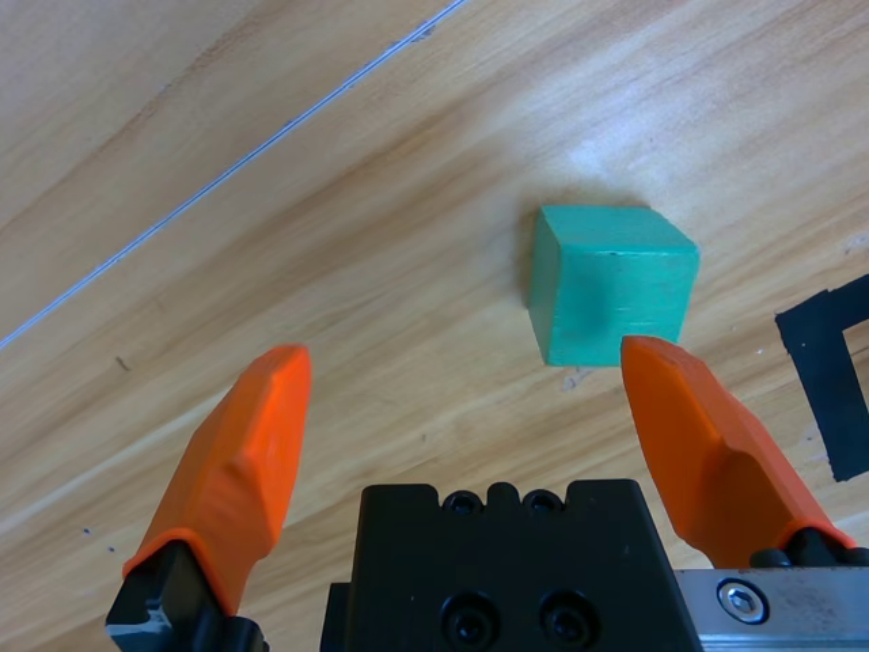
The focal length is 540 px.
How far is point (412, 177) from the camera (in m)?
0.181
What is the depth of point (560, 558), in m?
0.067
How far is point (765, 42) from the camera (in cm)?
15.9
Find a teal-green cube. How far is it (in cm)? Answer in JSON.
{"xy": [614, 272], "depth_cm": 15.3}
